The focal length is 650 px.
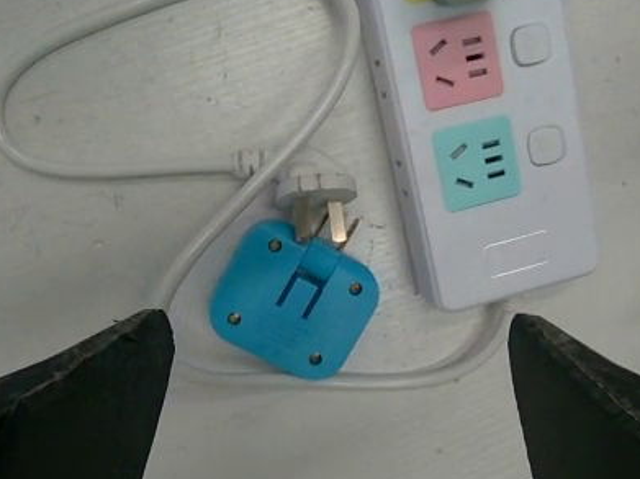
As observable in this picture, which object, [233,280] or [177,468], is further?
[177,468]

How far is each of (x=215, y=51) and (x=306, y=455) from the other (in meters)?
0.19

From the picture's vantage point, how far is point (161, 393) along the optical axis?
0.15 metres

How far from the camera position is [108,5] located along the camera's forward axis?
0.866ft

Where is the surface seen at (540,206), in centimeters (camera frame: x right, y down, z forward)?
(9.4, -1.4, 26.9)

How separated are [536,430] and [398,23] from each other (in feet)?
0.57

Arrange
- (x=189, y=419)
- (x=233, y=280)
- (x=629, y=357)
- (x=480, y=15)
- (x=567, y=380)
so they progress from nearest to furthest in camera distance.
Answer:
(x=567, y=380), (x=480, y=15), (x=233, y=280), (x=189, y=419), (x=629, y=357)

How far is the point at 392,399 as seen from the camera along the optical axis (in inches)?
12.09

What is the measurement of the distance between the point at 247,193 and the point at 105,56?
0.280ft

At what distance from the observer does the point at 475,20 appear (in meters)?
0.25

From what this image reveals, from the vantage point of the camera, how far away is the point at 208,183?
28.1 centimetres

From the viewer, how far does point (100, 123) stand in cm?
27.2

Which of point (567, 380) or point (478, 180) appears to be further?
point (478, 180)

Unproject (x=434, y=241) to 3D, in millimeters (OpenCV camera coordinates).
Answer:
(48, 1, 265)

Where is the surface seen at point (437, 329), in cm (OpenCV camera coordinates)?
(5.7, 4.3, 30.4)

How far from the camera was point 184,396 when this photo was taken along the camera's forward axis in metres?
0.29

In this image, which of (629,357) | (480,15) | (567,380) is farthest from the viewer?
(629,357)

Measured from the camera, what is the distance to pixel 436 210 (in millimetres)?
263

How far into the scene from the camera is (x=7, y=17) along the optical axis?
0.26 metres

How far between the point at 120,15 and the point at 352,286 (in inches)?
5.78

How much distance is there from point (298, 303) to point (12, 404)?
18.9 cm

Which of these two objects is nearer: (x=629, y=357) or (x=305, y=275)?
(x=305, y=275)

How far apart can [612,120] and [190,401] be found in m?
0.24
